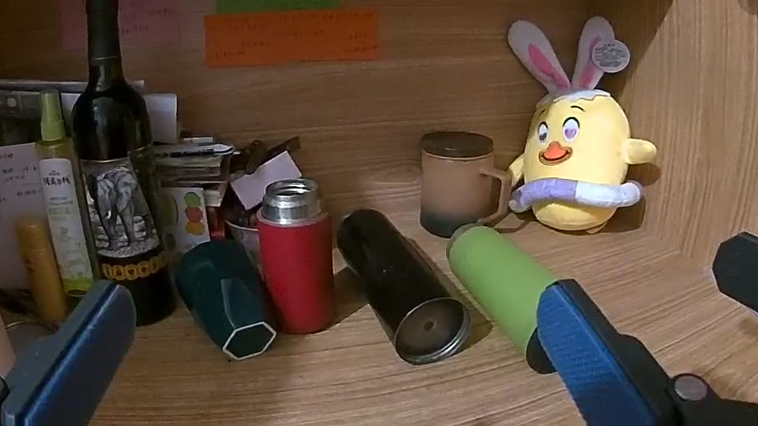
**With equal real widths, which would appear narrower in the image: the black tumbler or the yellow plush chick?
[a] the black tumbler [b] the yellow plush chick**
[b] the yellow plush chick

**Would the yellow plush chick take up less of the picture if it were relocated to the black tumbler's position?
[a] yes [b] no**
[b] no

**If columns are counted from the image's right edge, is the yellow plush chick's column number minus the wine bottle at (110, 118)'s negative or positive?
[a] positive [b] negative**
[b] negative

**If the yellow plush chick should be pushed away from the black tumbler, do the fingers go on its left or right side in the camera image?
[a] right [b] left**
[b] left

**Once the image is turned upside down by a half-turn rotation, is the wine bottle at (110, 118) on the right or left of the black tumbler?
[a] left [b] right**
[b] right

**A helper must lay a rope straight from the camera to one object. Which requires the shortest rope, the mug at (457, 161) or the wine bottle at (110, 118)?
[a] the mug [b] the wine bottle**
[b] the wine bottle

